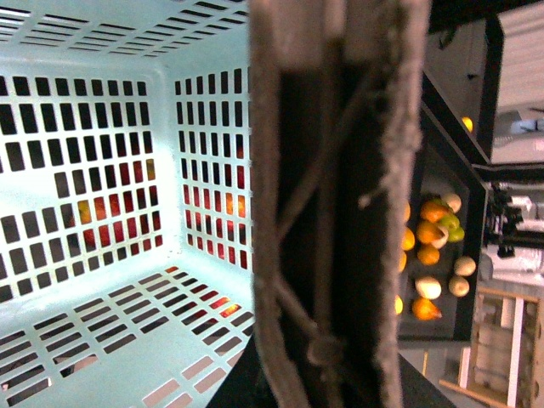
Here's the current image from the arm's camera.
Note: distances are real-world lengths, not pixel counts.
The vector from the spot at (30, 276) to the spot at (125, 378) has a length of 12.4 cm.
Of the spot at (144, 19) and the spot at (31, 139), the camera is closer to the spot at (144, 19).
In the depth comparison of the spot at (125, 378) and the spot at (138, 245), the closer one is the spot at (125, 378).
